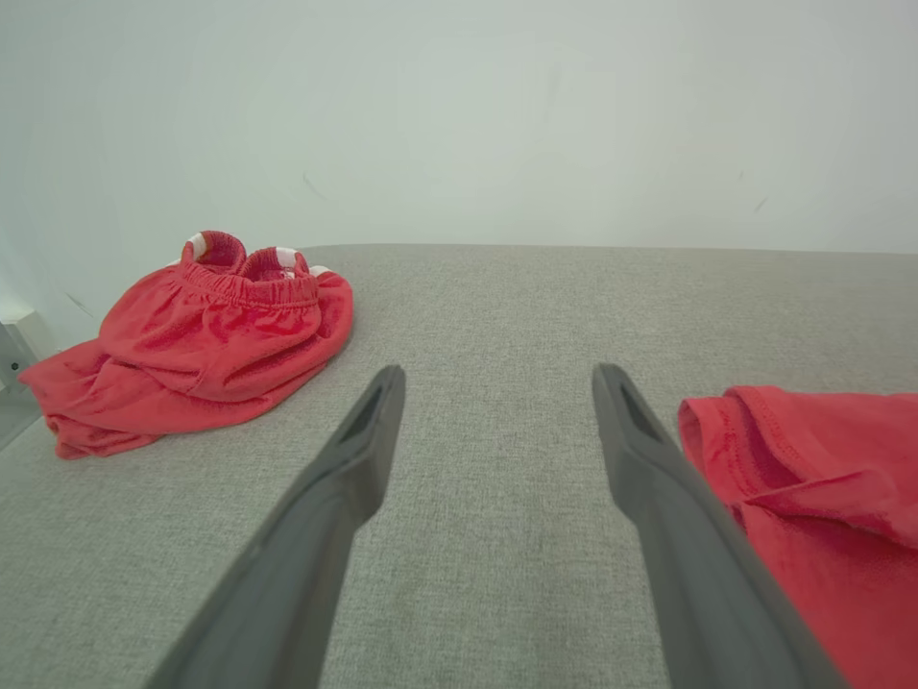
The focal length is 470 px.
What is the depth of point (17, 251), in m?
0.690
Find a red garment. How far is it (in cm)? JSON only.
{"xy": [226, 328], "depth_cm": 26.4}
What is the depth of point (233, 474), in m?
0.226
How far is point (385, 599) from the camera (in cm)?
17.9
